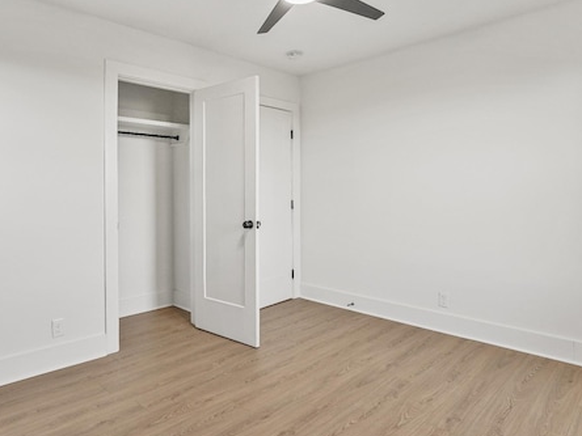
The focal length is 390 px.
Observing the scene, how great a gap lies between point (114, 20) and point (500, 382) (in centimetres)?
385

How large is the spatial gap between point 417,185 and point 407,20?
56.9 inches

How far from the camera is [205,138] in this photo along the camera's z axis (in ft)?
11.4

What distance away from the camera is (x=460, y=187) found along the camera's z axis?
138 inches

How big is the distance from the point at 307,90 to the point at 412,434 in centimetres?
366

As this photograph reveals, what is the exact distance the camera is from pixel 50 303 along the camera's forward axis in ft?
8.83

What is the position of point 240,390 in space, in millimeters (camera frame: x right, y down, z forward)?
(-330, 1107, 2479)

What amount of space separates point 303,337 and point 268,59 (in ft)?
9.18

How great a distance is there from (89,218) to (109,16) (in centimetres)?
157

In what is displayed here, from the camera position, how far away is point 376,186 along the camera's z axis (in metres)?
4.05

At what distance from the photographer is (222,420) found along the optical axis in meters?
2.15

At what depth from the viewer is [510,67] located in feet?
10.5

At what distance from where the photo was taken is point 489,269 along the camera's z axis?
3379 millimetres

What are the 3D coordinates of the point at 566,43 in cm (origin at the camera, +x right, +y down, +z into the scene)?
(201, -128, 296)

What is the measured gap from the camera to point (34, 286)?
2618 mm

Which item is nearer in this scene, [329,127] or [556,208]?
[556,208]

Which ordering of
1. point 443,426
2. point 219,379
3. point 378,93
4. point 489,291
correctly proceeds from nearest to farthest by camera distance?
point 443,426 < point 219,379 < point 489,291 < point 378,93

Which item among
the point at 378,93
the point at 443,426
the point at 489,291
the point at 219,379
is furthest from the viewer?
the point at 378,93

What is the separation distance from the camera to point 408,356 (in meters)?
3.08

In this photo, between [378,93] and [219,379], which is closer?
[219,379]

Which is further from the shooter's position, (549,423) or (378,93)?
(378,93)

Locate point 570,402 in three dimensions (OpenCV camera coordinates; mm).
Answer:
(1661, 1102, 2455)

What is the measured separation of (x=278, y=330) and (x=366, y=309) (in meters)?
1.06
